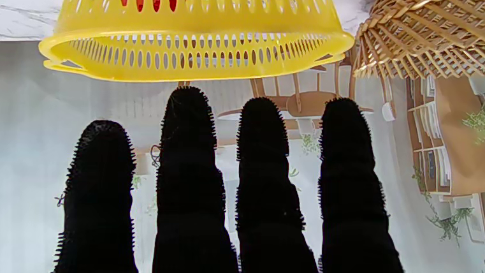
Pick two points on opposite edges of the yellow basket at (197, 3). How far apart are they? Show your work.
Physical size: about 12.8 cm
Edges: (64, 0), (331, 0)
Size in pixels = 331 - 64 = 267 px
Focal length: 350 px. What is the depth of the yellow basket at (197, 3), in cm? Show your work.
Depth = focal length * physical size / size in pixels = 350 * 12.8 / 267 = 16.8 cm
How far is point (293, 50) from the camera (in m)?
0.285
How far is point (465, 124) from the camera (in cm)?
101.1
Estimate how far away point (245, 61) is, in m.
0.305
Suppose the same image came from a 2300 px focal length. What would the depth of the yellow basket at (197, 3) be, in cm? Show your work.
Depth = focal length * physical size / size in pixels = 2300 * 12.8 / 267 = 110.3 cm
